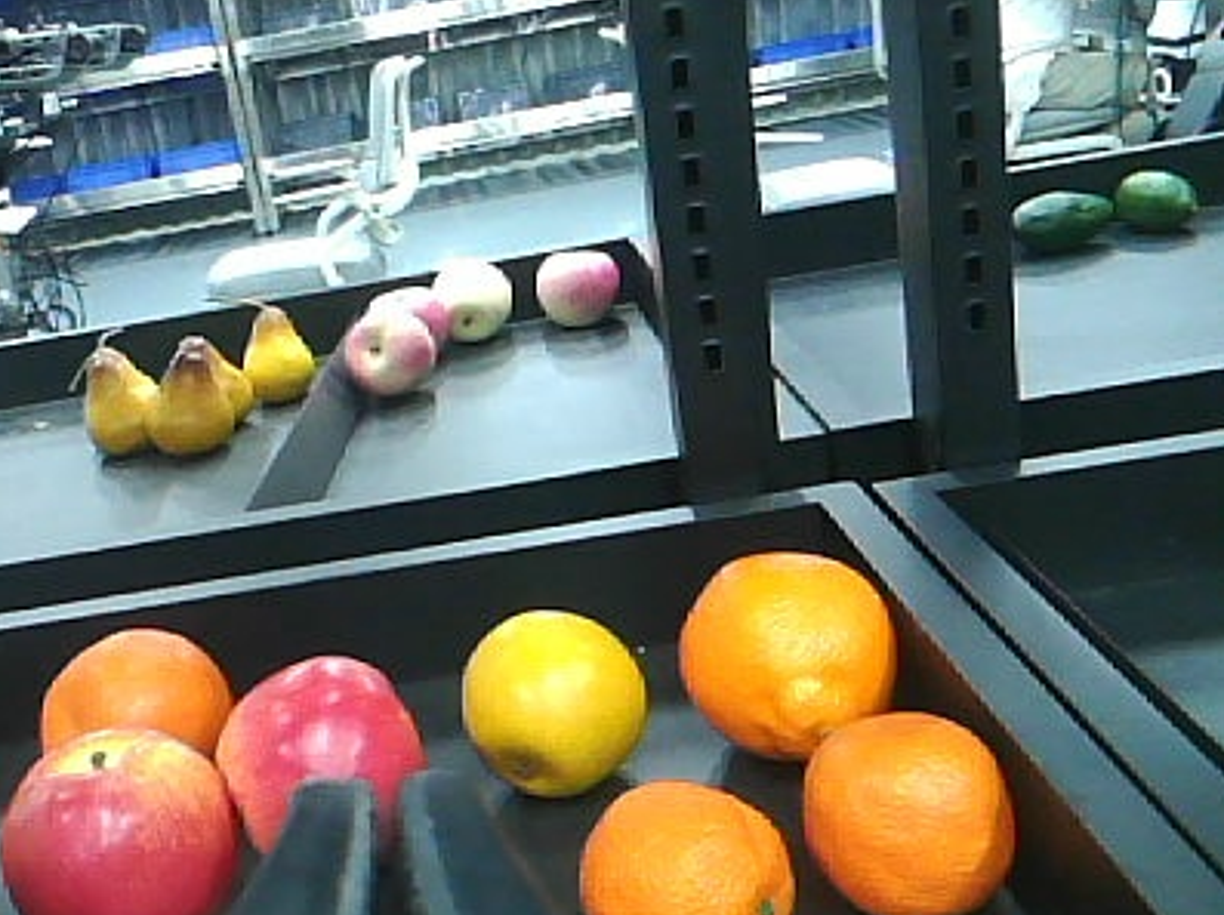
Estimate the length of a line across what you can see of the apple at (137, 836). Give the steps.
Actual size ≈ 9.3 cm
Edge pixels: (12, 899), (228, 791)
Apparent size = √((228 − 12)² + (899 − 791)²) = 241 px
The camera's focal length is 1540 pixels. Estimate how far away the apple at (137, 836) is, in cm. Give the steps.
Distance from the camera = focal length × actual size ÷ apparent size = 1540 × 9.3 ÷ 241 = 59.4 cm
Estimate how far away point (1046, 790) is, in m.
0.525
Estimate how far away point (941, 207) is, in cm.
73.6
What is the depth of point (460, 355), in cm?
158.5
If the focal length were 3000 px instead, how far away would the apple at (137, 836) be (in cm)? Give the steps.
Distance from the camera = focal length × actual size ÷ apparent size = 3000 × 9.3 ÷ 241 = 115.8 cm
